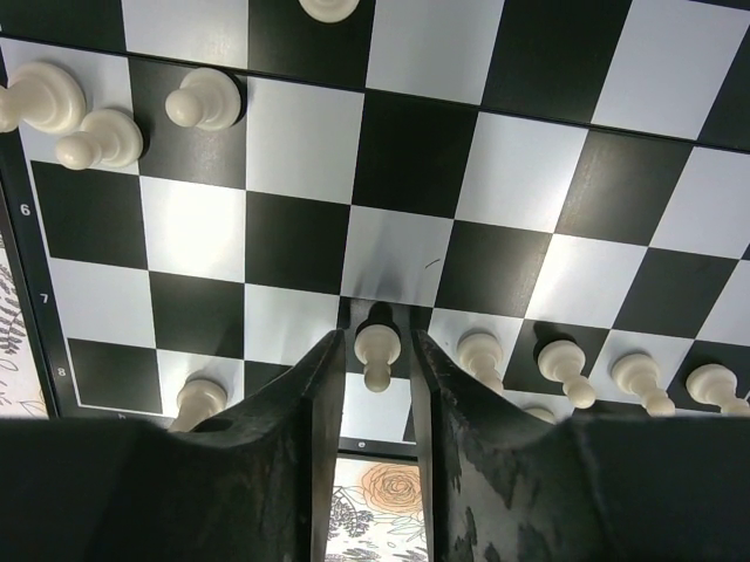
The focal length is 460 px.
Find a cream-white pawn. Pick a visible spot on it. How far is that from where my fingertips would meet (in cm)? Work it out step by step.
Where the fingertips would meet: at (374, 345), depth ≈ 14.9 cm
Cream-white pawn: at (42, 96), depth ≈ 11.4 cm
Ahead = object depth − fingertip depth = 11.4 − 14.9 = -3.5 cm
Right of the fingertips ≈ -8.3 cm
Down from the fingertips ≈ -6.7 cm
Total distance = √(ahead² + right² + down²) = √((-3.5)² + (-8.3)² + (-6.7)²) = 11.2 cm
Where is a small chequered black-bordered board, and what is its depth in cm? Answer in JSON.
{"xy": [522, 170], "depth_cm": 13.3}
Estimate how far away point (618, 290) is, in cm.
15.2
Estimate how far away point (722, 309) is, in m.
0.155
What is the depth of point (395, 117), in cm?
12.6
